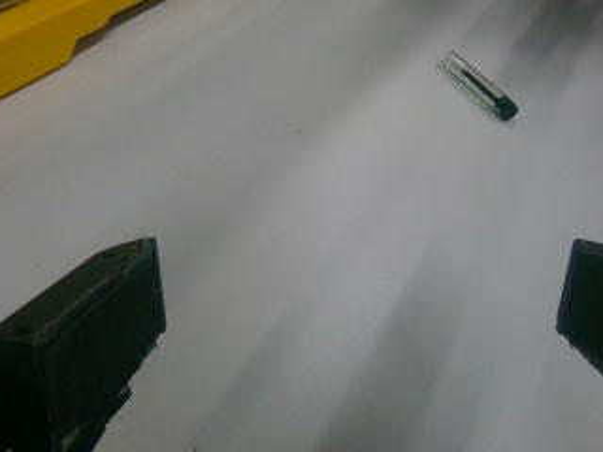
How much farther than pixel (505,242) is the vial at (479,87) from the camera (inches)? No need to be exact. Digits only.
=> 2
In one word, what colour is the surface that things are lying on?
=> Grey
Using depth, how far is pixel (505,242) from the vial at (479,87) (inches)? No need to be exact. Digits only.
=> 4
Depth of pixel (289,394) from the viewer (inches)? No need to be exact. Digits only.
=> 5
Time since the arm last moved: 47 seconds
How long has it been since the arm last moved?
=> It has been 47 seconds since the arm last moved.
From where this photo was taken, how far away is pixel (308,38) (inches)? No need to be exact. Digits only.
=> 9
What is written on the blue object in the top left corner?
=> The object in the top left corner is yellow, not blue, and no writing can be seen on it.
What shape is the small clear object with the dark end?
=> A thin cylinder
